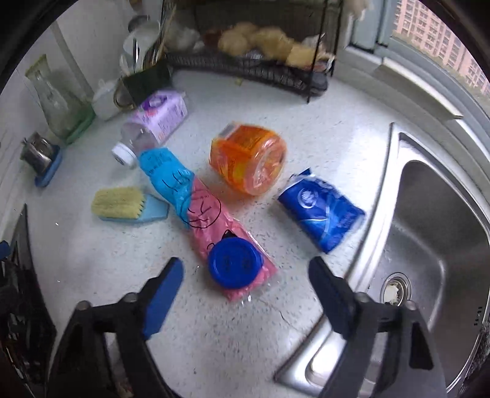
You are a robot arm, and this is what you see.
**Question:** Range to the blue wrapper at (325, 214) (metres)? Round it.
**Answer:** 0.15 metres

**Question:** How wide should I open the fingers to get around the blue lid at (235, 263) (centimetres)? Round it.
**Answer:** 4 centimetres

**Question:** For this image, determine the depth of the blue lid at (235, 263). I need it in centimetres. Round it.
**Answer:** 14 centimetres

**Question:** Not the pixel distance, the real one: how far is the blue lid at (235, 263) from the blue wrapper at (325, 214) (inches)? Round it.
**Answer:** 3 inches

